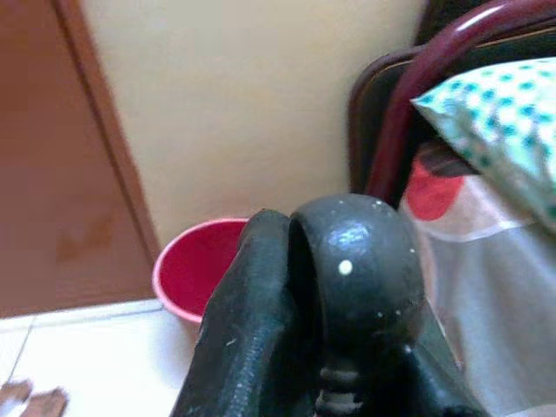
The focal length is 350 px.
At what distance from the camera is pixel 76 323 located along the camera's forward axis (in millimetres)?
868

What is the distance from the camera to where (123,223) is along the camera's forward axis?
745 millimetres

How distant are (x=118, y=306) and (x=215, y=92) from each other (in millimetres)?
630

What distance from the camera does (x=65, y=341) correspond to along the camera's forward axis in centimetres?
83.7

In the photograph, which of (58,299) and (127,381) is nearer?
(127,381)

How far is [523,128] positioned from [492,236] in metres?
0.126

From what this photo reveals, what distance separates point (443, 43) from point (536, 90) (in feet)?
0.474

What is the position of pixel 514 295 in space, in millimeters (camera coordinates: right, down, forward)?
(259, 103, 386)

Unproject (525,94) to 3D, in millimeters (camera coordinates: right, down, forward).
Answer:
(275, -122, 394)

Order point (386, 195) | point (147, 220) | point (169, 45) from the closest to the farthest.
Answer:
1. point (169, 45)
2. point (386, 195)
3. point (147, 220)

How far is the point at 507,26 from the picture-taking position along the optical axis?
0.467 meters

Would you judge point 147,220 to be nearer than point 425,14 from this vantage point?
No

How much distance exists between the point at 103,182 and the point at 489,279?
657mm

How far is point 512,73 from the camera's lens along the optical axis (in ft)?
1.392

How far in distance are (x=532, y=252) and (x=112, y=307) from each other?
2.961 ft

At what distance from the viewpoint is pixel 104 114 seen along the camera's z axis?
1.935 ft

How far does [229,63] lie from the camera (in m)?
0.560

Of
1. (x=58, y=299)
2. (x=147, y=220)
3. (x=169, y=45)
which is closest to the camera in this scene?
(x=169, y=45)

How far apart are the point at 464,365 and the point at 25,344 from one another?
3.085 feet

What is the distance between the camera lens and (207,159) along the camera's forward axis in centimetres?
66.5

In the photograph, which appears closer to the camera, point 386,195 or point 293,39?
point 293,39

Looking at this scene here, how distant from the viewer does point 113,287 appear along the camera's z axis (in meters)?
0.865

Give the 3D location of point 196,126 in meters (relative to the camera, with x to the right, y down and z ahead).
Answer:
(-0.147, -0.135, 0.620)
